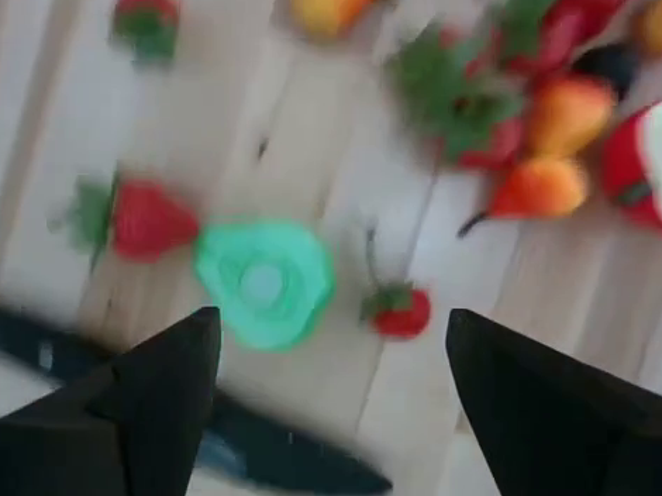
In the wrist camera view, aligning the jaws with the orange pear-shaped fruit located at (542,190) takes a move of nine centimetres to the right and one centimetre up.
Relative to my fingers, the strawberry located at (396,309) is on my right.
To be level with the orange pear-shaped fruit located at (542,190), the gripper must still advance eight centimetres.
